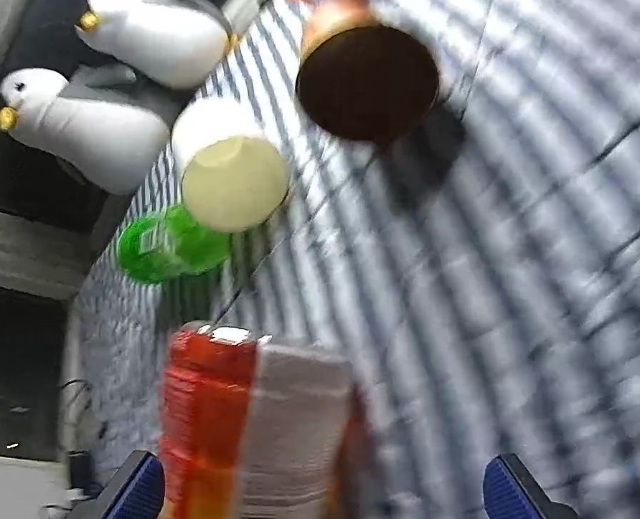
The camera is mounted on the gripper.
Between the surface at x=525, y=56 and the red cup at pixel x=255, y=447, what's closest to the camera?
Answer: The red cup at pixel x=255, y=447.
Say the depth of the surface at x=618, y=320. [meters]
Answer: 0.126 m.
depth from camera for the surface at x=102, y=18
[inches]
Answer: 17.8 in.
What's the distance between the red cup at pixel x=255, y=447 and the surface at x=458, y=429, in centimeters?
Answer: 8.2 cm.
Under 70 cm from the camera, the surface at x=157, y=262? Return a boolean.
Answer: True
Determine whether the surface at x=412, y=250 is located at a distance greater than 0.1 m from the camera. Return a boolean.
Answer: True
